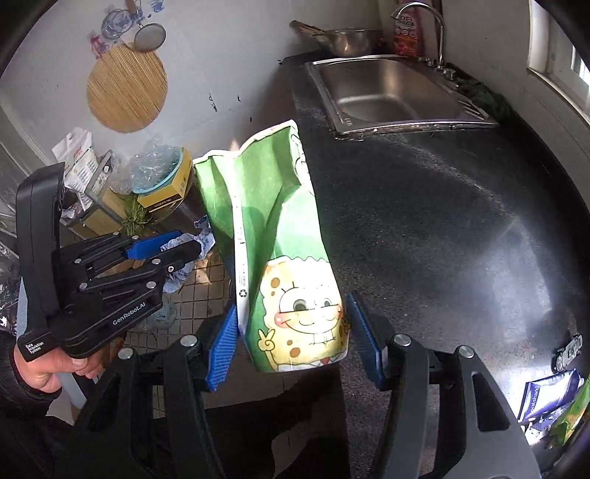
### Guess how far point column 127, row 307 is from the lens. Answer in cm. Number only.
10.0

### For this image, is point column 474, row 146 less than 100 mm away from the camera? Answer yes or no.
No.

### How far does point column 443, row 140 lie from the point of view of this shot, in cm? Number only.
31.4

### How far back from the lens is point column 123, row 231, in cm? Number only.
100.4

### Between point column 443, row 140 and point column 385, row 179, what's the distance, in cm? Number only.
16.6

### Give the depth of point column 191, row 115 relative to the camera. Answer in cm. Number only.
90.6

